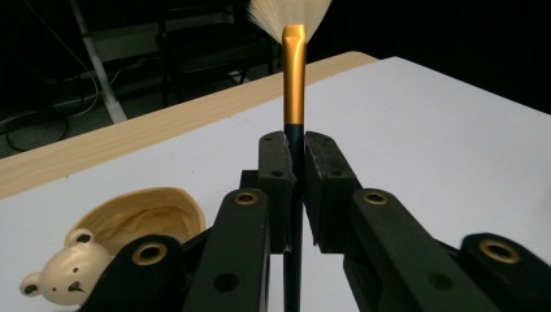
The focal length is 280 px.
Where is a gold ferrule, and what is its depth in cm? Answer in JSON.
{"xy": [293, 42], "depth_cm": 9.2}
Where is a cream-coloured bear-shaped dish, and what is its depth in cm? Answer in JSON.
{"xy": [65, 281], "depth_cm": 11.9}
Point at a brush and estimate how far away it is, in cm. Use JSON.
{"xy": [290, 18], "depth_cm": 9.7}
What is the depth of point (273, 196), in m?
0.080
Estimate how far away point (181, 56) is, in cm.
101.7
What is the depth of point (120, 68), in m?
1.521
